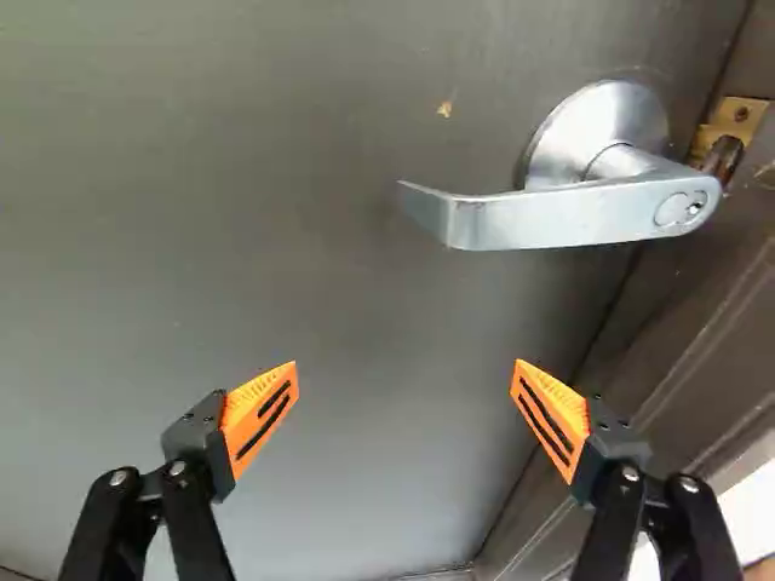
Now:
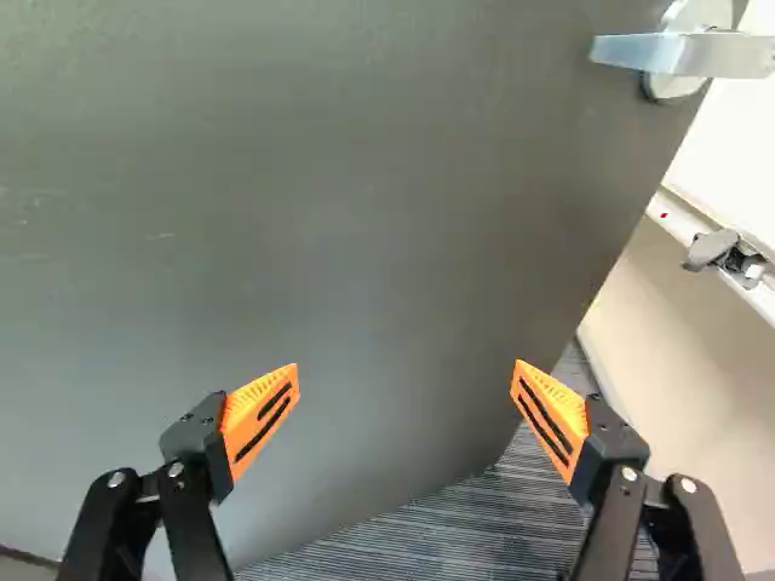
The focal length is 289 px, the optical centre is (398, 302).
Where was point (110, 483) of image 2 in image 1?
on the gripper
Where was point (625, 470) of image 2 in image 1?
on the gripper
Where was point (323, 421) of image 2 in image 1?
hidden
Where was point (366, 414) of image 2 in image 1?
hidden
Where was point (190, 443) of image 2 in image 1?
on the gripper
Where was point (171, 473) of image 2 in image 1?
on the gripper
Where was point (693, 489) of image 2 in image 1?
on the gripper
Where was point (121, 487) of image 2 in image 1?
on the gripper
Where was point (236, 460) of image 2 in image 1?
on the gripper
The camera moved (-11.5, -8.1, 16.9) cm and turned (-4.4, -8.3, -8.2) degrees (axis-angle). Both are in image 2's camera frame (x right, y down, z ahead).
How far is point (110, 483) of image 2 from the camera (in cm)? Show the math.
Match in image 1: it moves with the camera, so can't triangulate
Depth ≈ 9.7 cm
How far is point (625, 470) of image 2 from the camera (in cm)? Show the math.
Match in image 1: it moves with the camera, so can't triangulate
Depth ≈ 10.3 cm
